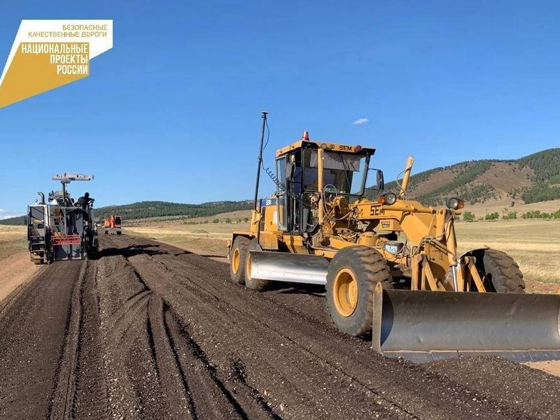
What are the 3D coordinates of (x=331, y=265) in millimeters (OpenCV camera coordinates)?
(766, 825, 6850)

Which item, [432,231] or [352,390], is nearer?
[352,390]

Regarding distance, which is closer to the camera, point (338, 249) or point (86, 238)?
point (338, 249)

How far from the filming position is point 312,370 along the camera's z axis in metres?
4.86

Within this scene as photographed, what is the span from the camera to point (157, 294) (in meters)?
9.72

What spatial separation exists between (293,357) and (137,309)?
396 centimetres

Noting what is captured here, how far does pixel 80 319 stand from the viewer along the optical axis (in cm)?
773

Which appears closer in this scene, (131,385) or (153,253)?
(131,385)

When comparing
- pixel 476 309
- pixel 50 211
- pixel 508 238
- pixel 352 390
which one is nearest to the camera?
pixel 352 390

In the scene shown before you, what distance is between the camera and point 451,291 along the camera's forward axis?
18.1ft

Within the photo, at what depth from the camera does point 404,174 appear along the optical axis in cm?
824

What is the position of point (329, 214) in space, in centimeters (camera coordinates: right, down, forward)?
(93, 8, 867)

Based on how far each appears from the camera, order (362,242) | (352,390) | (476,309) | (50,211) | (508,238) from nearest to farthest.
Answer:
(352,390) < (476,309) < (362,242) < (50,211) < (508,238)

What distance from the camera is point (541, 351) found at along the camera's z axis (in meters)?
5.50

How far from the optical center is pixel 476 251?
22.9 feet

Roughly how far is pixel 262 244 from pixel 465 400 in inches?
253

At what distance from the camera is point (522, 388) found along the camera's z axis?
4.31 meters

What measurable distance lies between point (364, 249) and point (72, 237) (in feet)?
51.6

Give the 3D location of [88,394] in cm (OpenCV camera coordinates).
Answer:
(-180, 174, 447)

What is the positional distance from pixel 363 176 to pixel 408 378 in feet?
18.2

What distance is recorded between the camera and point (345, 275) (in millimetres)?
6601

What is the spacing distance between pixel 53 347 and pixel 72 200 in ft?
49.9

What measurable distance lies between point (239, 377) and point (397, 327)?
1.93 m
